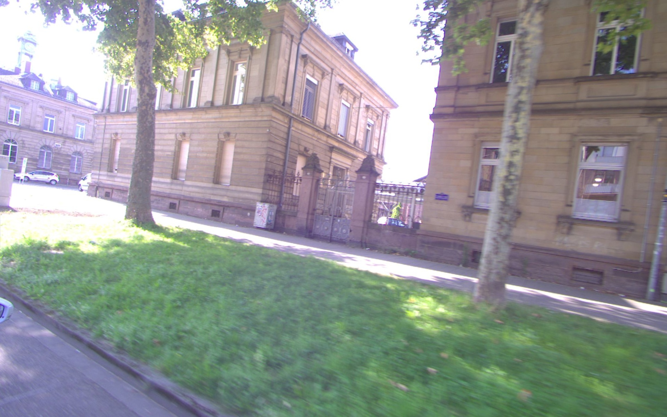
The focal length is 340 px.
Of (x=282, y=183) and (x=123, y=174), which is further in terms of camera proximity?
(x=123, y=174)

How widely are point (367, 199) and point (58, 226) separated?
9184 mm

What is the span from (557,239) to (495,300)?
5.66 meters

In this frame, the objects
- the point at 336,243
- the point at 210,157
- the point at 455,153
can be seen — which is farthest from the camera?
the point at 210,157

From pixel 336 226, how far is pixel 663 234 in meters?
9.55

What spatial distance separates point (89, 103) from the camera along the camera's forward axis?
4733cm

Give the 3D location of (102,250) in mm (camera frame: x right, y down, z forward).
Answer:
(-4514, 602, 6663)

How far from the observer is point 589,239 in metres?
9.31

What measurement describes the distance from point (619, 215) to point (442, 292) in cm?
653

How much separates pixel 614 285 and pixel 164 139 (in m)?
20.9

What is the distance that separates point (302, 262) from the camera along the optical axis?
7690mm

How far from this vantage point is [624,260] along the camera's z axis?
8841mm

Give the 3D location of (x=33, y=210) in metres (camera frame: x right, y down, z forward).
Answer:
(-9.89, -0.24, 11.26)

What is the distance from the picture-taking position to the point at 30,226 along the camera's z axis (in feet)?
26.8

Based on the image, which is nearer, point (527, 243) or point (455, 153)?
point (527, 243)

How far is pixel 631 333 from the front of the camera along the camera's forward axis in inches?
191

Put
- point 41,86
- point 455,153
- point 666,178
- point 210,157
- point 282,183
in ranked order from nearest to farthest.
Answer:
point 666,178 < point 455,153 < point 282,183 < point 210,157 < point 41,86

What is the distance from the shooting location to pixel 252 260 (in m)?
7.18

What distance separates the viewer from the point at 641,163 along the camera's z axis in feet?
29.0

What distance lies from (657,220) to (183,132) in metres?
19.5

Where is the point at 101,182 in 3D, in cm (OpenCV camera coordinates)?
(-1557, -227, 2281)

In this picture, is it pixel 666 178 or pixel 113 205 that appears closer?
pixel 666 178

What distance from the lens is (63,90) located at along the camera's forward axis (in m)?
44.1
